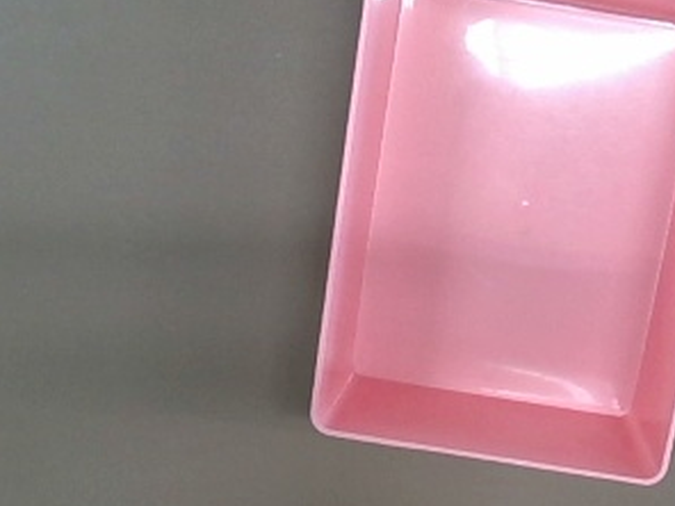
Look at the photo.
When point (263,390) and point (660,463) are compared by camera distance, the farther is point (263,390).
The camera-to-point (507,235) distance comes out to 0.646 m.
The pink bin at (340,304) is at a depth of 0.611 m.
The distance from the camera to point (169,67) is 0.670 m.
